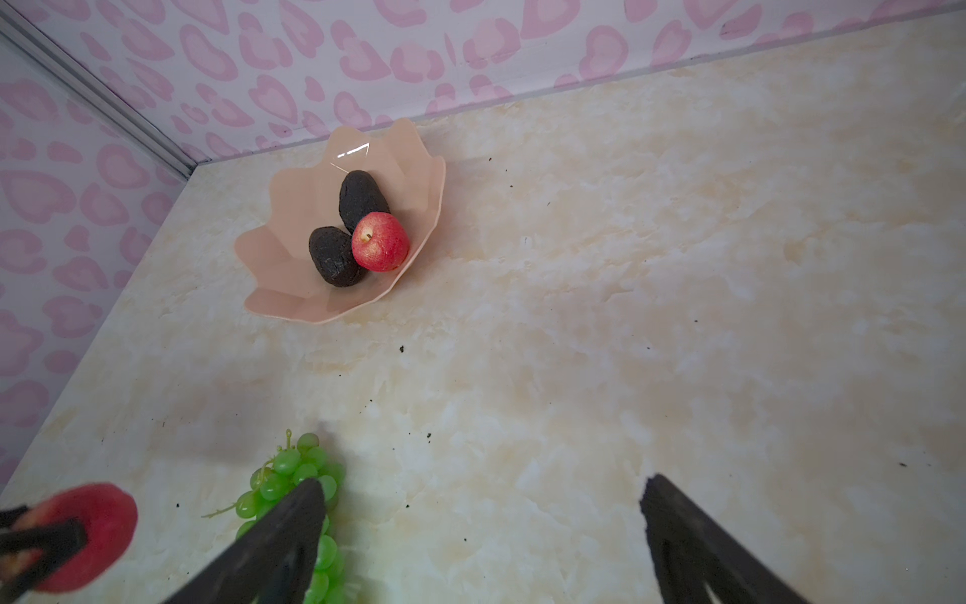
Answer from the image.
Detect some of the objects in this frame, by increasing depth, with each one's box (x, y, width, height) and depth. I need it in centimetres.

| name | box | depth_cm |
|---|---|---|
| green grape bunch | [204, 430, 141, 174] | 27.3 |
| dark avocado | [309, 226, 59, 61] | 35.2 |
| dark avocado | [339, 170, 51, 64] | 37.3 |
| pink scalloped bowl | [234, 119, 211, 205] | 37.5 |

